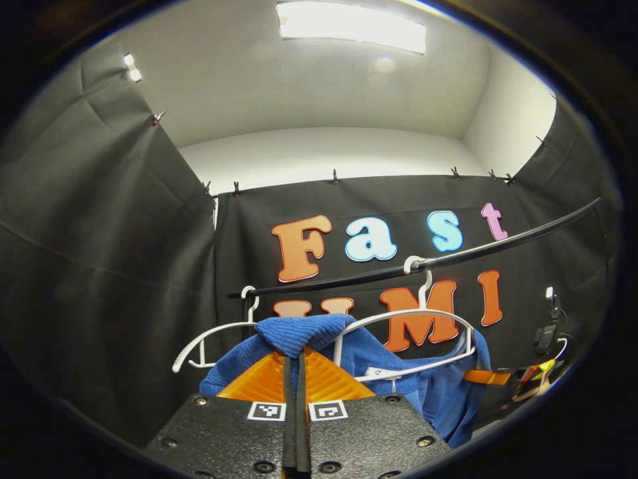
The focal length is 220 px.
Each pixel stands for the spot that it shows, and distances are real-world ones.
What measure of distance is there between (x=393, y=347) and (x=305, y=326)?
768mm

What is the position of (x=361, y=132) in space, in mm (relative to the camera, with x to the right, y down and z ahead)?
(535, -1426, 2184)

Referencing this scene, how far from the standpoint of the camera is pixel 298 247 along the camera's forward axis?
0.954 metres

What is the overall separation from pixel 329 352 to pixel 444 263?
238 mm

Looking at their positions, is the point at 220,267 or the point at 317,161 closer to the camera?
the point at 220,267

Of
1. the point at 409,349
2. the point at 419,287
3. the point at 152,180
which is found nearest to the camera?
the point at 152,180

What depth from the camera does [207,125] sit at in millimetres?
1897

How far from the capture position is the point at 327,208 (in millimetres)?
1063

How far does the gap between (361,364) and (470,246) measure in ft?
3.429

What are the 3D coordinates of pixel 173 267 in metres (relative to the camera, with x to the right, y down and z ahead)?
(-0.526, 0.116, 0.636)

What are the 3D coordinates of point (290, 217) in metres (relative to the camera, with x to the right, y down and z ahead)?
(-0.139, -0.122, 1.045)

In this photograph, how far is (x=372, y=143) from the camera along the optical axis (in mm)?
2105

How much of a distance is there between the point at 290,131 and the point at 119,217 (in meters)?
2.207

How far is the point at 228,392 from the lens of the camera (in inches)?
2.67

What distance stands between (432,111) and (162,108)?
3211 millimetres

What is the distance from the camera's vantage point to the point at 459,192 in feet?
3.519

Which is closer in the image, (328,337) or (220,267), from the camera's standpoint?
(328,337)

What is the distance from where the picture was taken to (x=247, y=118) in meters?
1.952

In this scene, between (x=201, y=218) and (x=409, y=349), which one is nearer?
(x=409, y=349)

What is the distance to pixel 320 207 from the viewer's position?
42.08 inches

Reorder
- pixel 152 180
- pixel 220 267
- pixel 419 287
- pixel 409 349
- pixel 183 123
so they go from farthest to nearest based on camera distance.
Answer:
1. pixel 183 123
2. pixel 220 267
3. pixel 419 287
4. pixel 409 349
5. pixel 152 180

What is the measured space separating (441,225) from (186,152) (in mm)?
2643

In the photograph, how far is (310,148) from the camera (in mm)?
2016
